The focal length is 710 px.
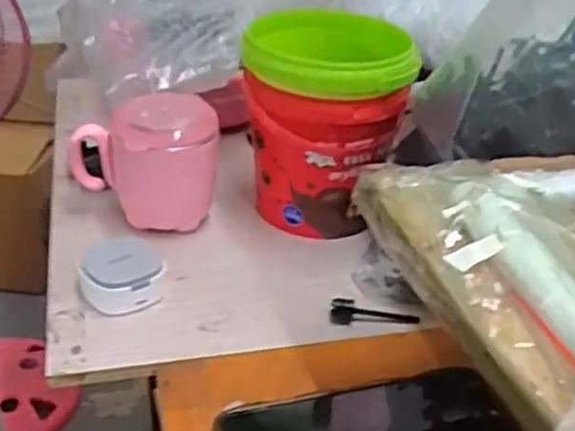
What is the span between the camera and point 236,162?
66.3cm

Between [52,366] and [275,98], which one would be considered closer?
[52,366]

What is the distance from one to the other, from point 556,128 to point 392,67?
125 mm

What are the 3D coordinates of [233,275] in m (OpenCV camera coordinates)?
(-0.041, 0.045, 0.538)

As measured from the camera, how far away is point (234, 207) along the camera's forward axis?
615 millimetres

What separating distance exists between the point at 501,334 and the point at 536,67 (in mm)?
265

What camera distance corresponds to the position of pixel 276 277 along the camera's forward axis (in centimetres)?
54.1

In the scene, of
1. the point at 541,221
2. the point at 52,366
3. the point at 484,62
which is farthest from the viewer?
the point at 484,62

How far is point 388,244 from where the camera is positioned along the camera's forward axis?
0.35m

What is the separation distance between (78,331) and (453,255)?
0.27m

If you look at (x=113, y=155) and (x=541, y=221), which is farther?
(x=113, y=155)

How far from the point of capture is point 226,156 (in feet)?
2.19

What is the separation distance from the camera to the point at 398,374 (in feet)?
1.43

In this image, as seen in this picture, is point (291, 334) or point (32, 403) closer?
point (291, 334)

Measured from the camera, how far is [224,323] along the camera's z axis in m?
0.49

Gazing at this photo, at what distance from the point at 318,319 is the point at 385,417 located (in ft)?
0.44

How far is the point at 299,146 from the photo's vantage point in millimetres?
526

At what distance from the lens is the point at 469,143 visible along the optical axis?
0.44 meters

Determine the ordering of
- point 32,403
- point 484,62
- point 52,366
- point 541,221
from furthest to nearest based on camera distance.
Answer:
1. point 32,403
2. point 484,62
3. point 52,366
4. point 541,221

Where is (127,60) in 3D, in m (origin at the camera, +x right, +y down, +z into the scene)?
(-0.133, -0.130, 0.601)

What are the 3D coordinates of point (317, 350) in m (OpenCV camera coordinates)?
(0.020, 0.090, 0.471)

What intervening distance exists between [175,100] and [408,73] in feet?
0.58
